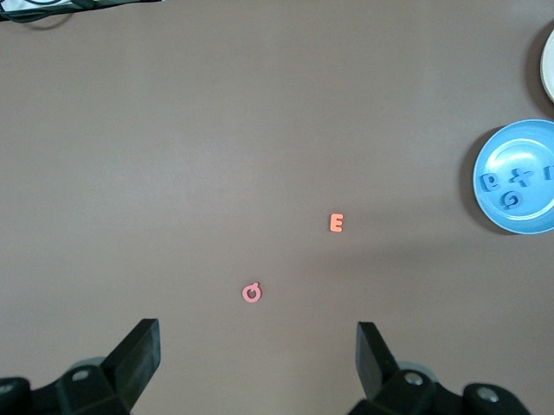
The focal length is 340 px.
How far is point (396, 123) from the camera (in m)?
0.601
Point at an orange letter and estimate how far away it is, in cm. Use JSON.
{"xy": [335, 226], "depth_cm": 60.7}
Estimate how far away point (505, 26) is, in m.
0.588
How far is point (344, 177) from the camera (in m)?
0.608
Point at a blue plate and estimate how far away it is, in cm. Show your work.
Position in the image: (514, 164)
Endpoints: (513, 123), (513, 232)
Size in the image = 232 - 123 = 109 px
True size: about 19.0 cm
Distance = focal length * true size / size in the image = 340 * 19.0 / 109 = 59.3 cm
